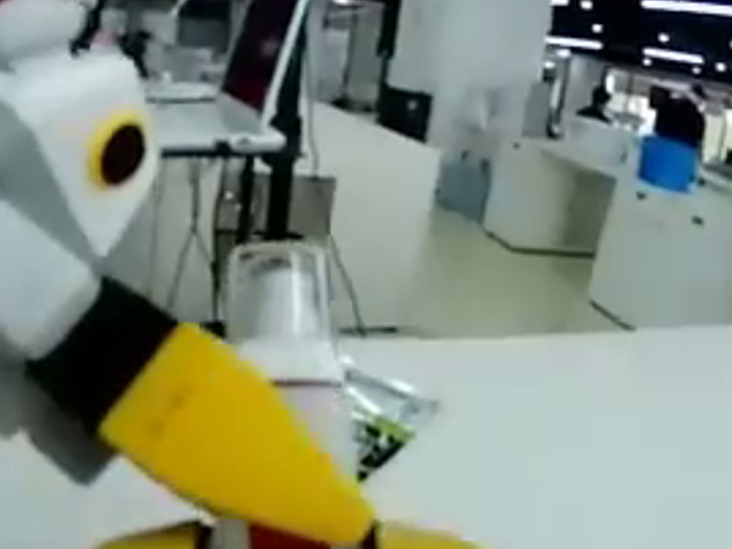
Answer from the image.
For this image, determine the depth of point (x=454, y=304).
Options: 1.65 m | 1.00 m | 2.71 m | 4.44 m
2.71 m

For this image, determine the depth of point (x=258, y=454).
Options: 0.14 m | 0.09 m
0.09 m

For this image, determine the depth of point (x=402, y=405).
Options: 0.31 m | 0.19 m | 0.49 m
0.49 m

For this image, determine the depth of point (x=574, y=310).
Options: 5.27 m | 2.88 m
2.88 m

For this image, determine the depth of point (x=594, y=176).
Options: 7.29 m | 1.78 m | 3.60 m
3.60 m

